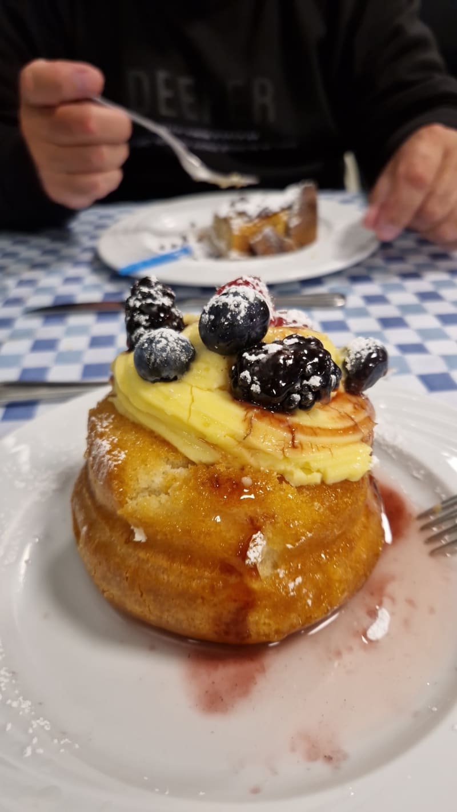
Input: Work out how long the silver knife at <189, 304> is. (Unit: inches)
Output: Roughly 6.8 inches.
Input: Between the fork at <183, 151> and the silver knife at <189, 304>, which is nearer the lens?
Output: The nearer one is the silver knife.
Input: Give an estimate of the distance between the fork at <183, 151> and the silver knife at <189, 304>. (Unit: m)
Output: ~0.195 meters
